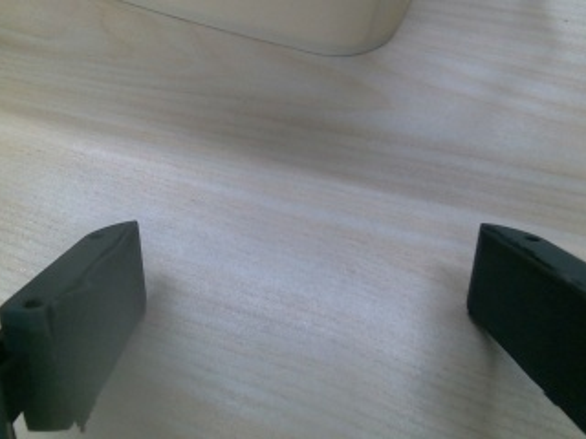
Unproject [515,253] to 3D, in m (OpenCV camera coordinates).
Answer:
(0.043, 0.007, 0.079)

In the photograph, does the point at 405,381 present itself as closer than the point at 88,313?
No

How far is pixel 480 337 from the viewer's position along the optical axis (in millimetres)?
104

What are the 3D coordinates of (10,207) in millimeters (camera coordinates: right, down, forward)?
(-85, -4, 113)

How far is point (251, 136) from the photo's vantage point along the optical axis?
0.13 meters

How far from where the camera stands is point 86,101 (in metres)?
0.14

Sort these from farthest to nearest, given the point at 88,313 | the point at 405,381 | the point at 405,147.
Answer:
the point at 405,147 → the point at 405,381 → the point at 88,313

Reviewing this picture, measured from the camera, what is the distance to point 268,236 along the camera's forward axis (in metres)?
0.11

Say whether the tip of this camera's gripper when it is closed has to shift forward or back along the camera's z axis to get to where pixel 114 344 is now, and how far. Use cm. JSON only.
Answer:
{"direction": "back", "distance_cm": 3.7}

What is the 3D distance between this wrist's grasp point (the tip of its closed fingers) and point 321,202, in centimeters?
1.7

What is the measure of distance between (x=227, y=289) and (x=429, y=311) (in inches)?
2.11

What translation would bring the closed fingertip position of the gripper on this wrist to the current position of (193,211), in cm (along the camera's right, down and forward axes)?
(-3.2, -1.1, 0.4)

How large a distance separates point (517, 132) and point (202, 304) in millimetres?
118

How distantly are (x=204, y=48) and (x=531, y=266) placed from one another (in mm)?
131

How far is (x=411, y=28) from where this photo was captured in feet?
0.53

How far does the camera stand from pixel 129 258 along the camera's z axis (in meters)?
0.08

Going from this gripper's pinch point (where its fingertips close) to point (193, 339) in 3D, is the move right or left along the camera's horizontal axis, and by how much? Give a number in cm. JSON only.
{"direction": "left", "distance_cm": 2.8}

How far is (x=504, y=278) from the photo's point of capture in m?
0.08

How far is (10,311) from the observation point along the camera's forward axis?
0.179 feet

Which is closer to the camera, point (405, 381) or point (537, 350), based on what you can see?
point (537, 350)

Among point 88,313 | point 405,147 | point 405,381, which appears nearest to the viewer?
point 88,313

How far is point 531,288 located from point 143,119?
12.0 cm

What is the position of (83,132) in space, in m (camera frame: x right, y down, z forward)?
(-0.070, -0.029, 0.128)

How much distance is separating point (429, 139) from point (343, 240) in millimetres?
49

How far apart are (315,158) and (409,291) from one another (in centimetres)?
5.0

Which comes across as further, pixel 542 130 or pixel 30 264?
pixel 542 130

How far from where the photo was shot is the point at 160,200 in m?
0.12
